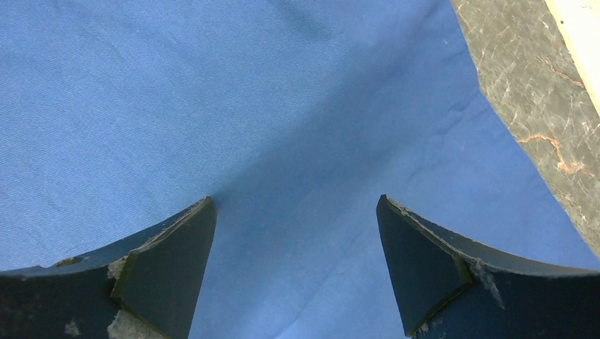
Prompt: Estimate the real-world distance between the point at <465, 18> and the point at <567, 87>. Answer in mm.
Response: ~133 millimeters

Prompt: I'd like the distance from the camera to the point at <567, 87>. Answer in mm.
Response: ~292 millimeters

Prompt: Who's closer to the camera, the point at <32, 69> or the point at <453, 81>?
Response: The point at <32, 69>

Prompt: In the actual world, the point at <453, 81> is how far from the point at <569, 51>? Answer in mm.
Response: ~134 millimeters

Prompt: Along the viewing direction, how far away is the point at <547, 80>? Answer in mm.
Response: ~285 millimeters

